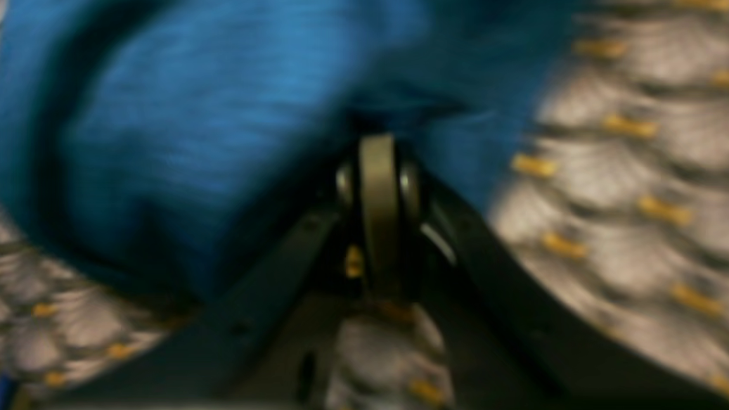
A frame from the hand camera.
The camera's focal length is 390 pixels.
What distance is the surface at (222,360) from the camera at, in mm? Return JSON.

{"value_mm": 53}

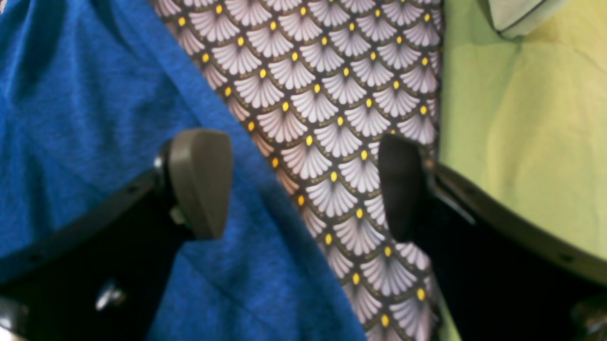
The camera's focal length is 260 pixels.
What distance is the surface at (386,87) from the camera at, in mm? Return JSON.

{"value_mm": 190}

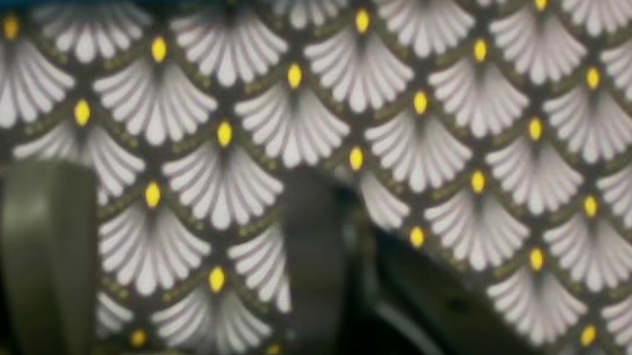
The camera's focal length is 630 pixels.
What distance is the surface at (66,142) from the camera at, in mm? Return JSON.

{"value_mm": 158}

